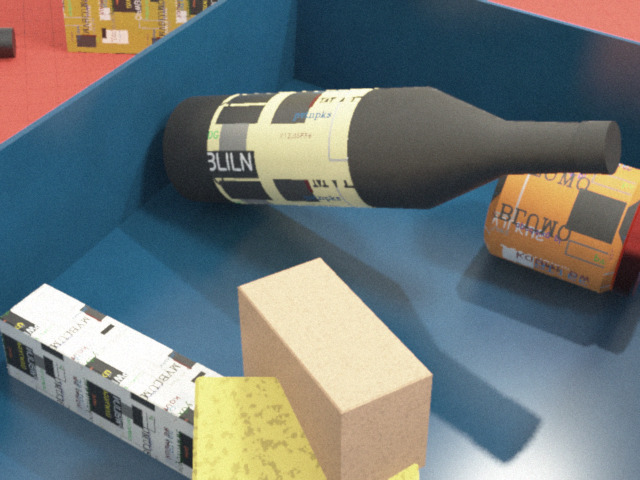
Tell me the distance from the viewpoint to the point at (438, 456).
Close to 21.9 inches.

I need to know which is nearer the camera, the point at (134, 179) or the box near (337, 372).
Going with the box near (337, 372).

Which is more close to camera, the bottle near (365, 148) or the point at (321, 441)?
The closer one is the point at (321, 441).

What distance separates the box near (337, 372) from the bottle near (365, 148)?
Estimated: 7.8 inches.

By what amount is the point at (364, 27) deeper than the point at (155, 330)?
7.7 inches.

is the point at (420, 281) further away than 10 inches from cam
yes

